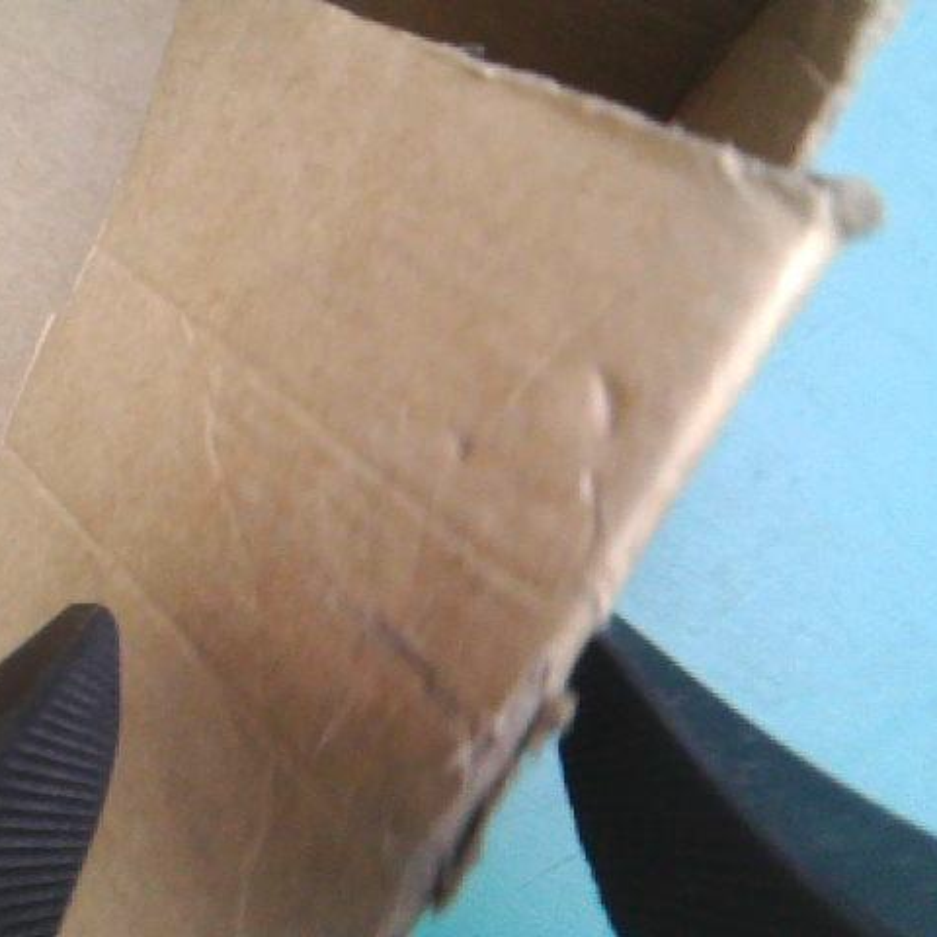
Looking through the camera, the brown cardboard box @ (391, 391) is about 13 centimetres away.
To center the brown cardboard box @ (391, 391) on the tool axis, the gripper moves 1 centimetre right and 3 centimetres up.
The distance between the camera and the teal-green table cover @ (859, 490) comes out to 21 centimetres.
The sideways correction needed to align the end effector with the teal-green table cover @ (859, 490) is 11 centimetres right.
